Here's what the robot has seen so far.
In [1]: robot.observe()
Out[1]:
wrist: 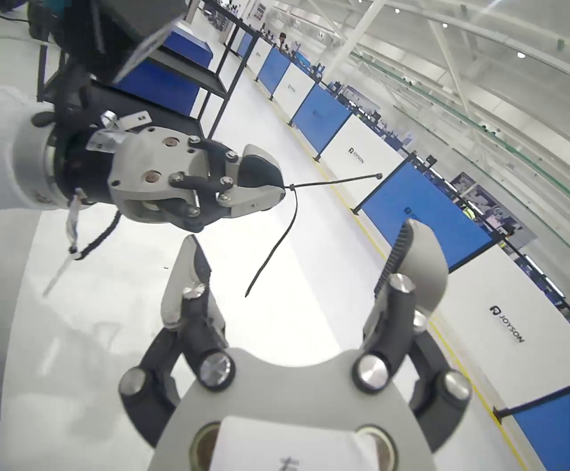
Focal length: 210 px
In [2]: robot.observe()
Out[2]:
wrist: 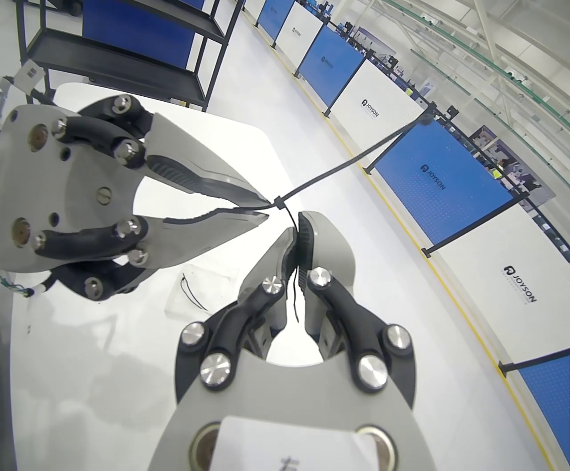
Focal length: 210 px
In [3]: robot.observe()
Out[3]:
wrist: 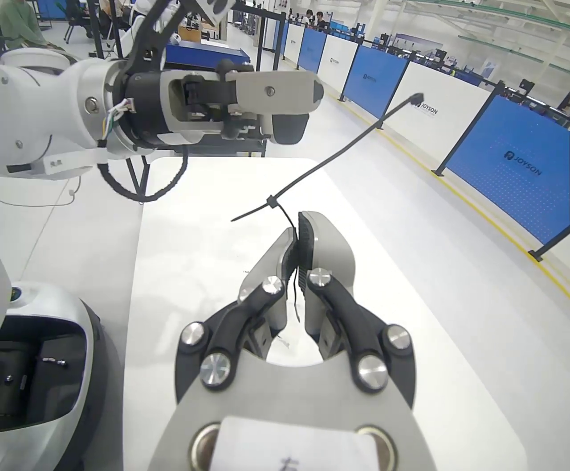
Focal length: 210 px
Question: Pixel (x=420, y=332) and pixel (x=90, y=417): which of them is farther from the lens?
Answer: pixel (x=90, y=417)

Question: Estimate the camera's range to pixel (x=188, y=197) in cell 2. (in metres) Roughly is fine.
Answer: 0.5

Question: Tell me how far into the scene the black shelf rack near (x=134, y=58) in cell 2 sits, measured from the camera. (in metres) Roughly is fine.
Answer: 1.1

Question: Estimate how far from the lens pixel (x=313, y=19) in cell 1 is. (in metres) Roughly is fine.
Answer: 5.4

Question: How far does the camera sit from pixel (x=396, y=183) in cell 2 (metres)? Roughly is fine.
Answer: 3.0

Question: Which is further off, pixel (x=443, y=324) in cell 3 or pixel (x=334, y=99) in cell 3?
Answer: pixel (x=334, y=99) in cell 3

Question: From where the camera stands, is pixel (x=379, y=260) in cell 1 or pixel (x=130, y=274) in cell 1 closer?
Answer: pixel (x=130, y=274) in cell 1

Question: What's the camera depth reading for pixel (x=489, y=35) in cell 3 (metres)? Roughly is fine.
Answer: 3.9

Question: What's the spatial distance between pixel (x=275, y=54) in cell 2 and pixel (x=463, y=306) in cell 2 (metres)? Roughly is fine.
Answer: 5.7

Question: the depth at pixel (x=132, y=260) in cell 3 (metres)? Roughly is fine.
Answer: 1.1

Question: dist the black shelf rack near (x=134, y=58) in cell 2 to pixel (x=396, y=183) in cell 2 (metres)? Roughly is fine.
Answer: 3.0

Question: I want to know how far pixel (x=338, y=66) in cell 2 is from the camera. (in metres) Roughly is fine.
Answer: 3.6

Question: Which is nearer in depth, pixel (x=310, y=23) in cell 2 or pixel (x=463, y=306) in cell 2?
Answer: pixel (x=463, y=306) in cell 2

